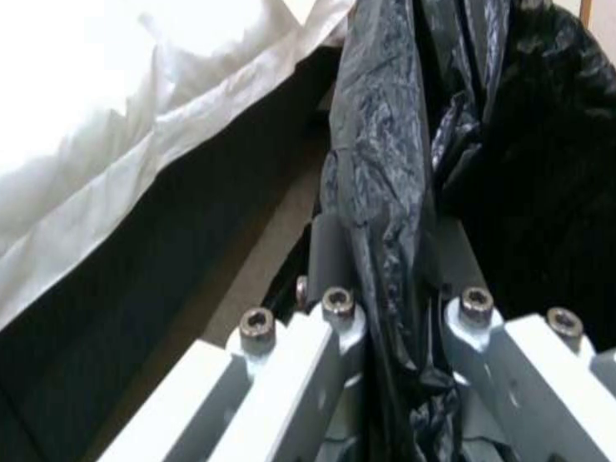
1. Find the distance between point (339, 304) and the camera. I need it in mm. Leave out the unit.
99
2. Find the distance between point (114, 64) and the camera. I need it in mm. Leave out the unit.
303
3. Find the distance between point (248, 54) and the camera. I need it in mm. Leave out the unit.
437
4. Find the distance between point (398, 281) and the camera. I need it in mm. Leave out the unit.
98
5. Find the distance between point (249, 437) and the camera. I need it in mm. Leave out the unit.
67
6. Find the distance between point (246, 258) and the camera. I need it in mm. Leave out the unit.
877
